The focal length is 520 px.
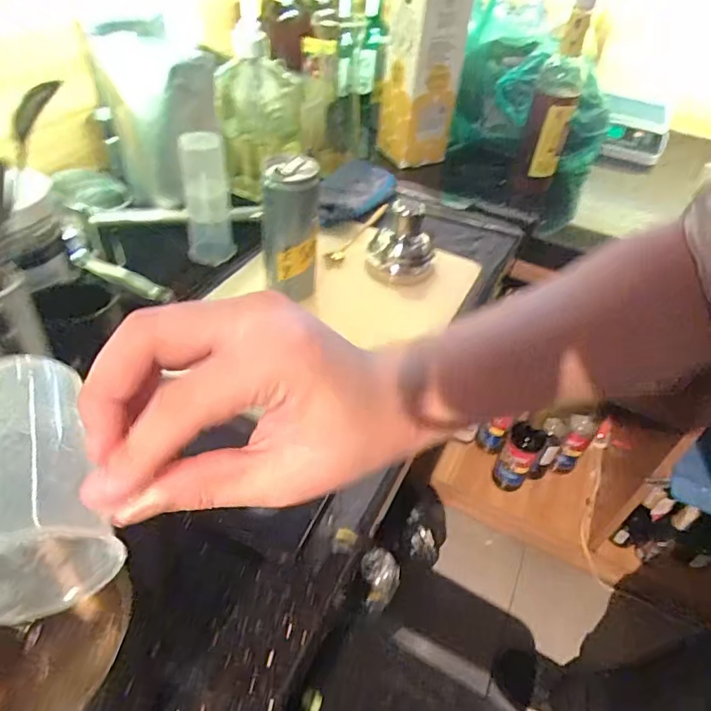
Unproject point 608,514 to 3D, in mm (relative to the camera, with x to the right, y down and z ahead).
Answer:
(566, 355, 1151)

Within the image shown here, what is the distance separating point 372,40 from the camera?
934mm

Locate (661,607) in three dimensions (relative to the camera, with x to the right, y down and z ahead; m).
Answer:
(0.697, 0.574, 1.175)

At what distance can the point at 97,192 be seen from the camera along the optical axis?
0.68m

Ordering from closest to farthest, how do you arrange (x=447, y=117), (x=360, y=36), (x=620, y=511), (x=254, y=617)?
(x=254, y=617) < (x=447, y=117) < (x=360, y=36) < (x=620, y=511)

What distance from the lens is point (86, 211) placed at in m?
0.65

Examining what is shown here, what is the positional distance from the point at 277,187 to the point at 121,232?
25.0 centimetres

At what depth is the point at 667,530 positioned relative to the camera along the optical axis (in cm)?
110.2

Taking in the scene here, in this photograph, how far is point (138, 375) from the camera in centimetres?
17.9

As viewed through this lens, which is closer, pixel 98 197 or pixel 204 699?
pixel 204 699

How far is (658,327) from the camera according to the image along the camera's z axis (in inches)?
11.93

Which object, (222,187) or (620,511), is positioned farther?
(620,511)

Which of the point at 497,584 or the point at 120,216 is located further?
the point at 497,584

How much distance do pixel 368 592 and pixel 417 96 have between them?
2.491ft

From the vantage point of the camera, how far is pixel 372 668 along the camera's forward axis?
65.3cm

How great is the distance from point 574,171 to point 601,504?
73.6cm

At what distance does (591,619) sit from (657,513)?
0.31m

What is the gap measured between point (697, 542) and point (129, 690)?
1.17 m

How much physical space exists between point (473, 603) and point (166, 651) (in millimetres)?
962

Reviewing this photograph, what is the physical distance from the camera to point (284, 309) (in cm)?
19.5

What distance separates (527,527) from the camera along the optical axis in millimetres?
1281

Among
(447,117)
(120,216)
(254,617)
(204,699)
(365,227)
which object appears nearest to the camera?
(204,699)

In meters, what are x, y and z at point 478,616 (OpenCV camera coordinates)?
(0.264, 0.559, 1.103)
